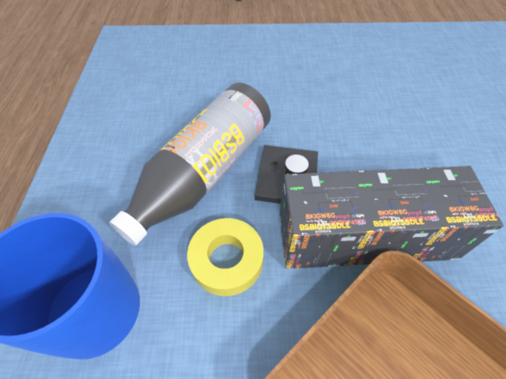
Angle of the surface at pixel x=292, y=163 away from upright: 90 degrees
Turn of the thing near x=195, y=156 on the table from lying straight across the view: 57 degrees
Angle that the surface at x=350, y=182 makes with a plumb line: 90 degrees
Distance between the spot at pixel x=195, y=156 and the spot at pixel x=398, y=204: 17.5 centimeters
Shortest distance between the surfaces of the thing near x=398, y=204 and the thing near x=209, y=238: 2.0 centimeters
